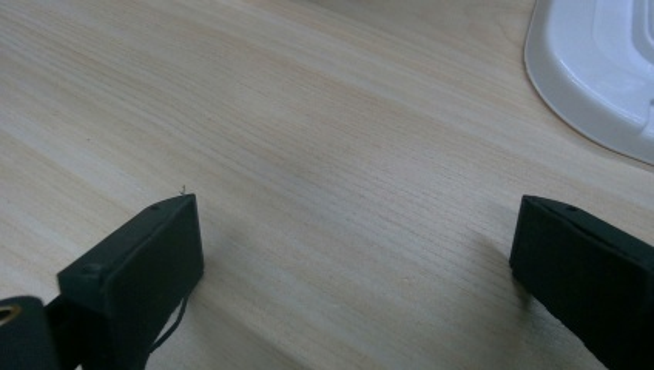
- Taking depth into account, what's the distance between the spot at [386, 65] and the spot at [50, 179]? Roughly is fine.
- Roughly 0.13 metres.
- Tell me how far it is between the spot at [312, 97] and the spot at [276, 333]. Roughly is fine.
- Roughly 0.08 metres.
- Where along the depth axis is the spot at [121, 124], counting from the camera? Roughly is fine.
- Roughly 0.12 metres.
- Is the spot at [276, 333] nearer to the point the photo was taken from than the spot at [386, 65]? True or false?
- True.
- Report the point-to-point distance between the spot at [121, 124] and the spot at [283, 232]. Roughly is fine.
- Roughly 0.07 metres.
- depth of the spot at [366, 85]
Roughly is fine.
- Roughly 0.13 metres.
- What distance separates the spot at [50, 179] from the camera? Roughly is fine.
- Roughly 0.11 metres.
